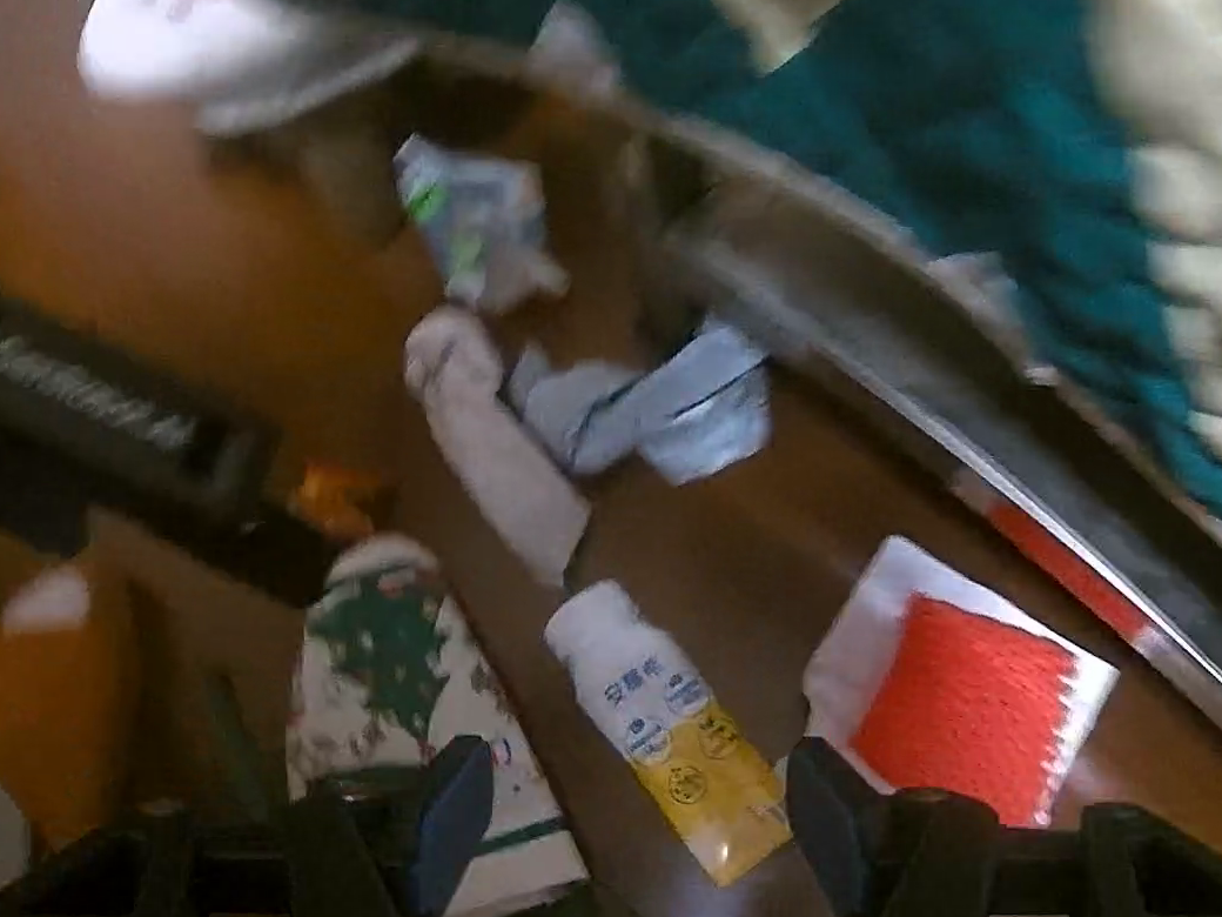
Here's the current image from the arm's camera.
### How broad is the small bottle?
4.2 centimetres

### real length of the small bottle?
13.3 centimetres

